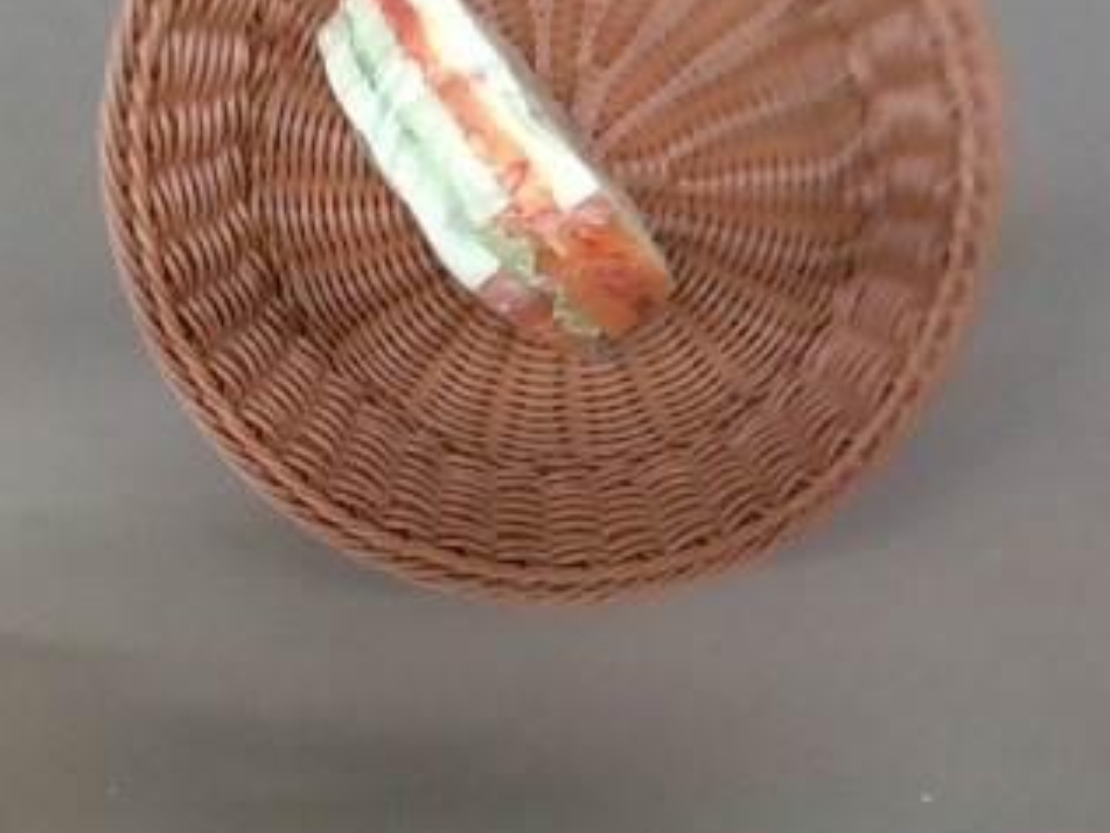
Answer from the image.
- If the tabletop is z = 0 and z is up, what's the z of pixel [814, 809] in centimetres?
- 0.0 centimetres.
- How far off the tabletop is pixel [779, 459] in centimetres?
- 3.3 centimetres.
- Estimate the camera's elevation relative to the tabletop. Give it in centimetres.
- 49.9 centimetres.
